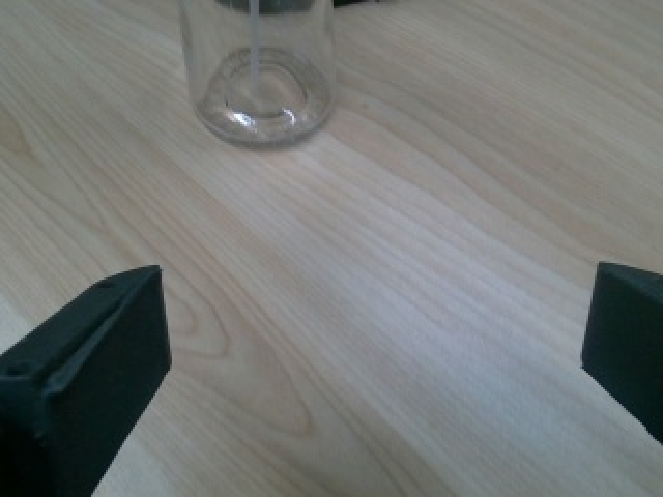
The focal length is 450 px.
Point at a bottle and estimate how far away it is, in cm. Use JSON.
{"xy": [257, 42], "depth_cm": 16.5}
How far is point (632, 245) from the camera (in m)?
0.181
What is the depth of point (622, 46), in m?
0.243
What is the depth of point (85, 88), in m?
0.201
